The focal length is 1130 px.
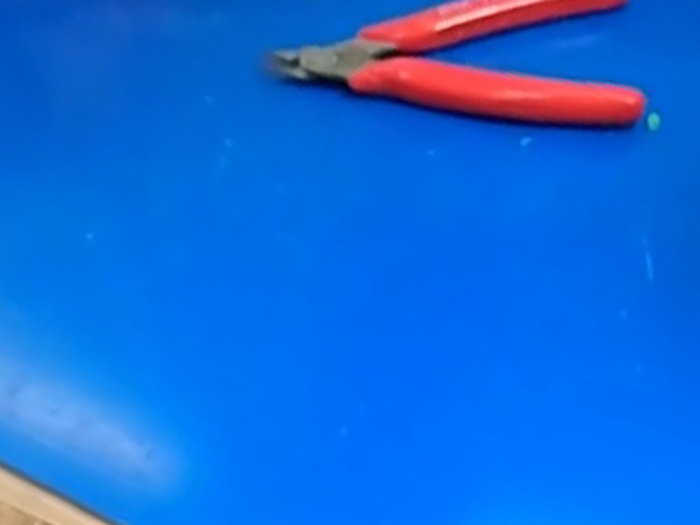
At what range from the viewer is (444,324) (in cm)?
29.6

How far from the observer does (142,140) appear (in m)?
0.371

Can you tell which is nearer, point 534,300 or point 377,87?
point 534,300

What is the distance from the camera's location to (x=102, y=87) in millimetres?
398

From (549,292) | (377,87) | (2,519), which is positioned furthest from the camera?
(377,87)

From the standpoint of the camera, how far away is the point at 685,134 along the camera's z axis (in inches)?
13.25

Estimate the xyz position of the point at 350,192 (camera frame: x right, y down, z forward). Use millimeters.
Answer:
(0, -21, 339)

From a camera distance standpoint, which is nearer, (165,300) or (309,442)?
(309,442)

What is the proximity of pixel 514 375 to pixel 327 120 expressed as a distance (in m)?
0.122

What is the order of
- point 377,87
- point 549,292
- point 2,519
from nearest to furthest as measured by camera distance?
point 2,519 → point 549,292 → point 377,87

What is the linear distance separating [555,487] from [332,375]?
65mm

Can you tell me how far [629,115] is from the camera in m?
0.341

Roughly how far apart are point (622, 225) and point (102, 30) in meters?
0.217

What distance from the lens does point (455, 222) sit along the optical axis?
32.3cm

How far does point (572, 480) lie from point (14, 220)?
0.628ft

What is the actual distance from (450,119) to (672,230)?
83 mm

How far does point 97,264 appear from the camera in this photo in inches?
13.02

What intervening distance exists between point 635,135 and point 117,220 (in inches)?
6.23

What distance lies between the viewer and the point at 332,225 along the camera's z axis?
0.330 m

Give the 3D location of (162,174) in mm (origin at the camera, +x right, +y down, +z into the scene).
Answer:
(-58, -27, 358)

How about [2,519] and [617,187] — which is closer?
[2,519]

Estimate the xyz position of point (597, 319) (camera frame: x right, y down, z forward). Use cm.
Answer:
(6.4, 1.5, 28.9)

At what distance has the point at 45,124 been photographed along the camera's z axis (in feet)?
1.258
